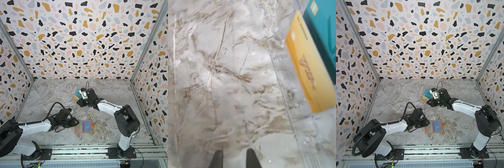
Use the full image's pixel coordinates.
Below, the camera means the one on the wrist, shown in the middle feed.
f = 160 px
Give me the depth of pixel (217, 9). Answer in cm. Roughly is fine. Maybe 30 centimeters.
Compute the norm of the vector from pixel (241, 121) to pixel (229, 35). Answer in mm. 139 millimeters or so.
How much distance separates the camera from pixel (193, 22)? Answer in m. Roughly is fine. Its depth is about 0.33 meters.
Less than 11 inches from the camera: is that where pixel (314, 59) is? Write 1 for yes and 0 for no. 1
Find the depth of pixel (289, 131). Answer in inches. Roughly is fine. It's roughly 8 inches from the lens.
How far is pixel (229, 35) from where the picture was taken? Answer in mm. Close to 275 millimeters.
